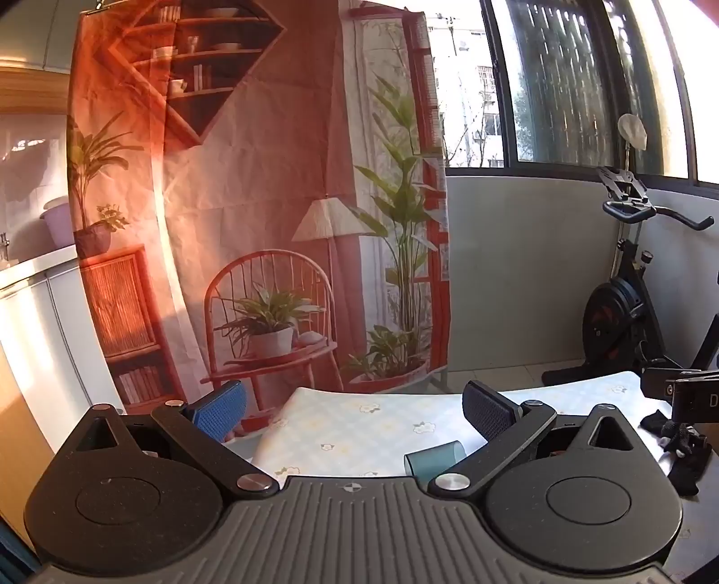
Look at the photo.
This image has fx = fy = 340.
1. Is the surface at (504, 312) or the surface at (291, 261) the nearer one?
The surface at (291, 261)
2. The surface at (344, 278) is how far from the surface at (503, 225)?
82 centimetres
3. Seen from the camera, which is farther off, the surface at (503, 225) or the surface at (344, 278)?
The surface at (503, 225)
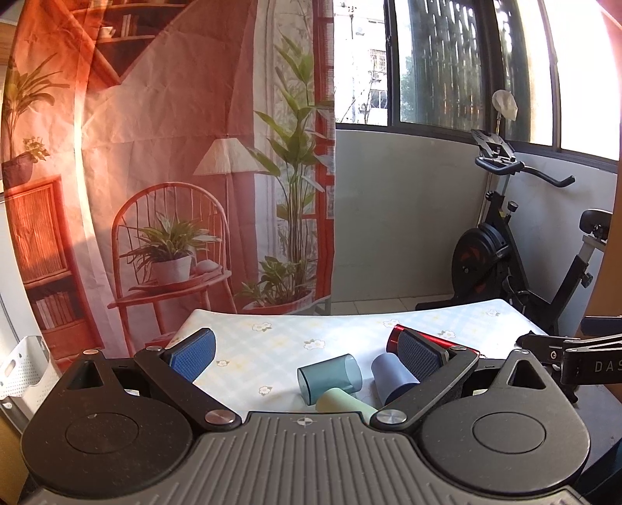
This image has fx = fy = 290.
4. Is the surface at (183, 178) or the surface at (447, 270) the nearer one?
The surface at (183, 178)
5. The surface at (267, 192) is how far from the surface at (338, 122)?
69 centimetres
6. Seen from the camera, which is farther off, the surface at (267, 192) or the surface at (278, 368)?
The surface at (267, 192)
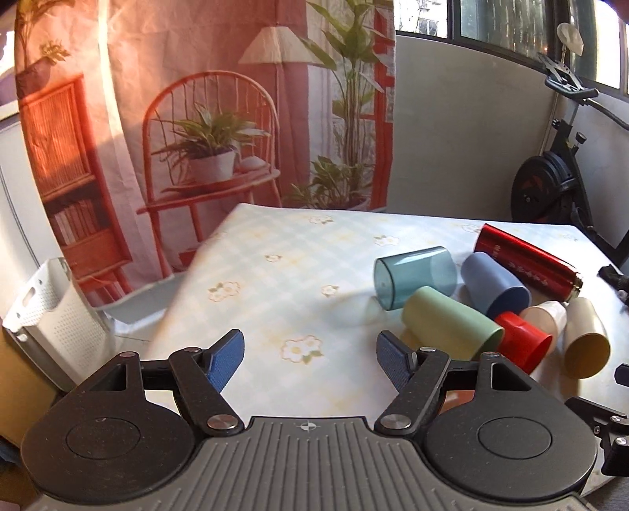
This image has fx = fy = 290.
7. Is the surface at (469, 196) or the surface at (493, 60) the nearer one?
The surface at (493, 60)
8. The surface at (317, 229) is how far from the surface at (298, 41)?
60 centimetres
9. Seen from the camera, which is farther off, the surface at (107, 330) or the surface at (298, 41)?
The surface at (107, 330)
